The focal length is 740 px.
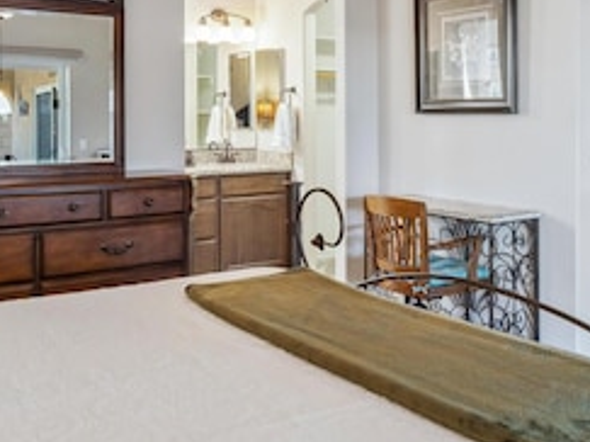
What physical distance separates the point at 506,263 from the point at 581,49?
3.87ft

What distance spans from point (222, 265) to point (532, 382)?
12.1ft

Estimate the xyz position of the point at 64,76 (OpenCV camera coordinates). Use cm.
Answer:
(-124, -79, 393)

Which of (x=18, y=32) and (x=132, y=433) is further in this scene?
(x=18, y=32)

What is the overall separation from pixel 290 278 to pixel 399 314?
0.53 meters

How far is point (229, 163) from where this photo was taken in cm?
598

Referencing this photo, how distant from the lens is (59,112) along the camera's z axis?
13.0 feet

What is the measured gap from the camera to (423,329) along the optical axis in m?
1.88

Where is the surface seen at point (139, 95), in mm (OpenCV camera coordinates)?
(-877, -720, 4159)

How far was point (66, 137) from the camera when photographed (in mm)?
3981

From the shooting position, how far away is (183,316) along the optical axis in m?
2.12

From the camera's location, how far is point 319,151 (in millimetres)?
5722

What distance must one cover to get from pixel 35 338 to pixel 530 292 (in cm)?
277

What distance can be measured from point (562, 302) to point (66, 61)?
290 cm

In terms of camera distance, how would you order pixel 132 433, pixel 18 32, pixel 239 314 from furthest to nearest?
pixel 18 32, pixel 239 314, pixel 132 433

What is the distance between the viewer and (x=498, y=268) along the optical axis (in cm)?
399

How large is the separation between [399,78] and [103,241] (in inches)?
88.2

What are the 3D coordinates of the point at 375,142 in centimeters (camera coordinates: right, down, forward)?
(55, -56, 507)

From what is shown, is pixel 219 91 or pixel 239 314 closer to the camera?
pixel 239 314

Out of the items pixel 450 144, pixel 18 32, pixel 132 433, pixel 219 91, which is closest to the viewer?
pixel 132 433

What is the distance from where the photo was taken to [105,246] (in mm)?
3759

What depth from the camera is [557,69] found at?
3.79 meters

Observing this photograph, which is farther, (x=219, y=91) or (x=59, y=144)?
(x=219, y=91)
